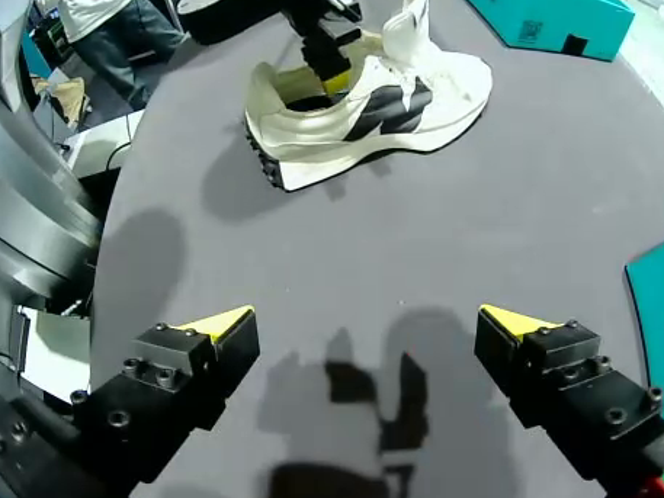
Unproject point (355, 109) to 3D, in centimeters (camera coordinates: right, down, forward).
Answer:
(1.8, -12.0, 24.6)

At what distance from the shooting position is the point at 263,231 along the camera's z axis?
0.299 metres

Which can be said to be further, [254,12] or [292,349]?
[292,349]

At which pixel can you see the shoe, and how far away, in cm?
(375,115), 25.7 cm

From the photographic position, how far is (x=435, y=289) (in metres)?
0.258

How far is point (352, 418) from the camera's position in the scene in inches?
8.96

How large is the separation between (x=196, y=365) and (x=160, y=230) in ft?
0.962

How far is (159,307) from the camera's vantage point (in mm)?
281

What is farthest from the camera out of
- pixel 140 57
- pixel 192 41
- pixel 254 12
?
pixel 140 57

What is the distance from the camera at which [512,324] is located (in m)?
0.089

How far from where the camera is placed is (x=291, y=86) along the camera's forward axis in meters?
0.276

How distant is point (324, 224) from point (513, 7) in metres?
0.456

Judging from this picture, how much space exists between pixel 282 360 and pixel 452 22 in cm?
58.0

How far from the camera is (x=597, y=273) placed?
0.233 metres

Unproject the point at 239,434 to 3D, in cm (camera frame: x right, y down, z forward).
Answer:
(-8.6, 16.8, 23.0)

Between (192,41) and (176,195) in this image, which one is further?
(192,41)

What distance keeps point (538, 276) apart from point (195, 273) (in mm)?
335

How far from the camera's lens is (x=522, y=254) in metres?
0.256
